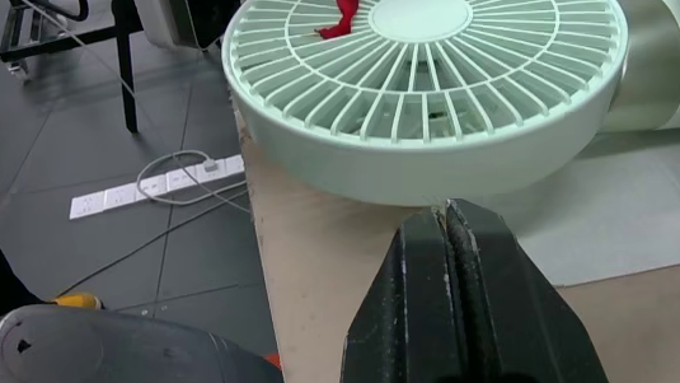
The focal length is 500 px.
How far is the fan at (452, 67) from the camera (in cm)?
16.4
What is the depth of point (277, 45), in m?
0.18
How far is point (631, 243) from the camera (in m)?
0.19
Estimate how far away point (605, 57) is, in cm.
15.9
